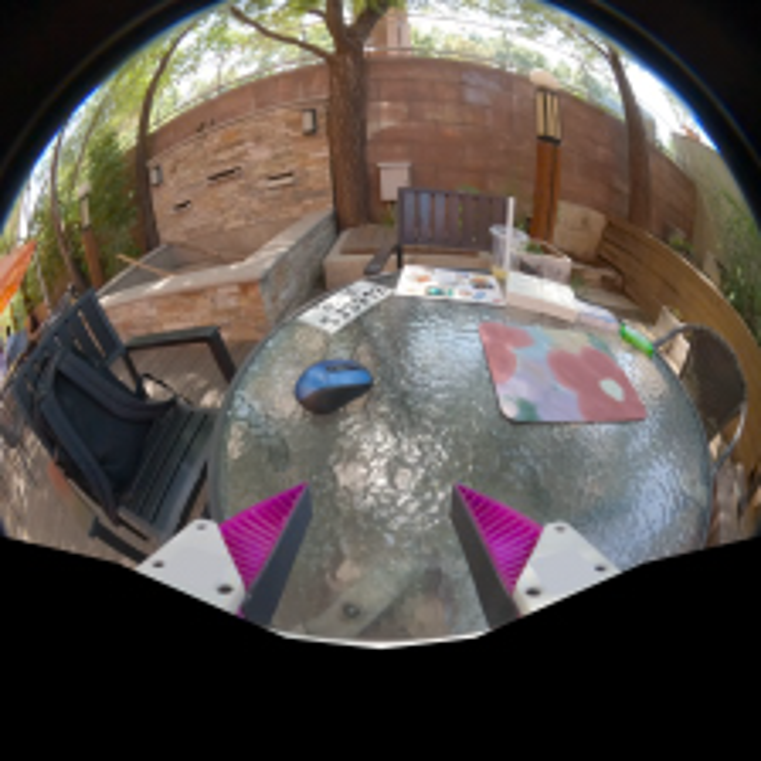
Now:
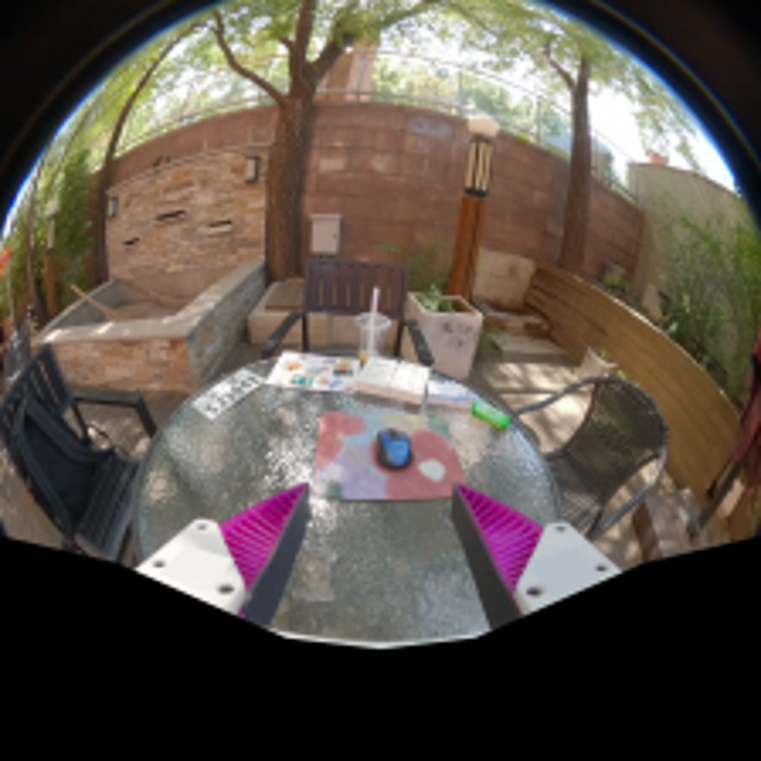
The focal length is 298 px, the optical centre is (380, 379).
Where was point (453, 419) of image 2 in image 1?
[608, 340]
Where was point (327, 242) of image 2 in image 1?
[398, 189]
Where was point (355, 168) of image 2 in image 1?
[417, 117]
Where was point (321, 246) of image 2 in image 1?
[391, 194]
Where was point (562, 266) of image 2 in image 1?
[632, 222]
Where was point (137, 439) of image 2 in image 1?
[203, 393]
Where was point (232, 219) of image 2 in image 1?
[293, 171]
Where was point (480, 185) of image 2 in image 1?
[553, 133]
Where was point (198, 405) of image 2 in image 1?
[310, 318]
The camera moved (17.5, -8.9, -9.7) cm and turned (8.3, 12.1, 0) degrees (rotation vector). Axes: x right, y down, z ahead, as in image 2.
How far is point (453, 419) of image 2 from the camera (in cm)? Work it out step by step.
Match in image 1: (608, 340)
Lens distortion: too large to triangulate
Estimated depth ≈ 61.3 cm
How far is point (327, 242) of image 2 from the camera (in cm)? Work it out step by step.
Match in image 1: (398, 189)
Lens distortion: too large to triangulate
Estimated depth ≈ 300.3 cm
